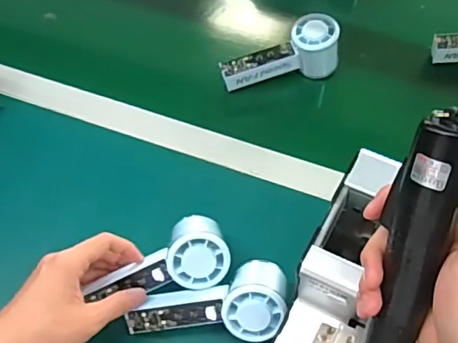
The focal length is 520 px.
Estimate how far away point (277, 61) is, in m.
0.629
